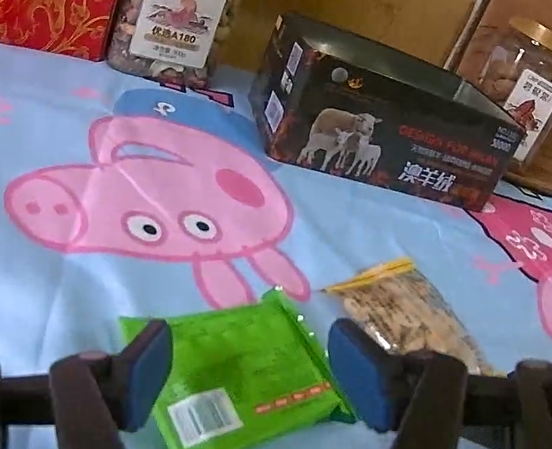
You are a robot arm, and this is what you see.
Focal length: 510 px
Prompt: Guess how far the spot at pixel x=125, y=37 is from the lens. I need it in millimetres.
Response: The spot at pixel x=125, y=37 is at a depth of 374 millimetres.

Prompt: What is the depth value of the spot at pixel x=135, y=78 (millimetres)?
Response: Seen from the camera, the spot at pixel x=135, y=78 lies at a depth of 385 millimetres.

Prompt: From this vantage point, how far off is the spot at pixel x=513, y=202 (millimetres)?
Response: The camera is separated from the spot at pixel x=513, y=202 by 475 millimetres.

